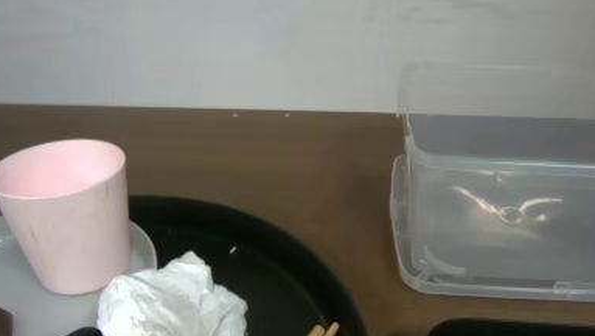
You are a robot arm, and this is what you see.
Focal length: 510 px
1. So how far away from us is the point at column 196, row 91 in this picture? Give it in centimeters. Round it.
It's roughly 64 cm from the lens.
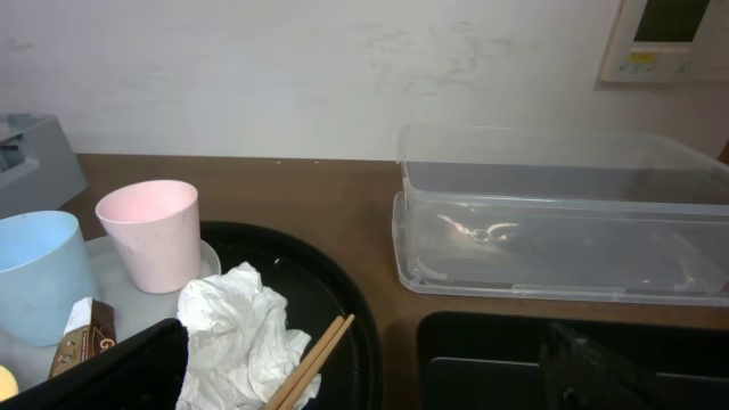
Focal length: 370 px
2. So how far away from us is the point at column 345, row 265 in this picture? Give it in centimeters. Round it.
It's roughly 38 cm from the lens.
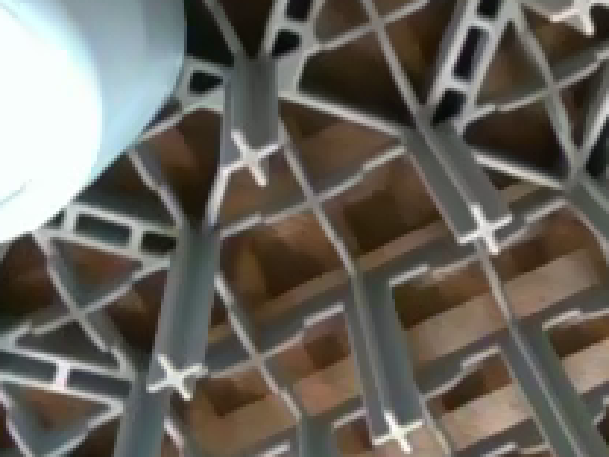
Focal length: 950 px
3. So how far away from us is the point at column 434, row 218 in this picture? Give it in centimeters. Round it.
It's roughly 30 cm from the lens.
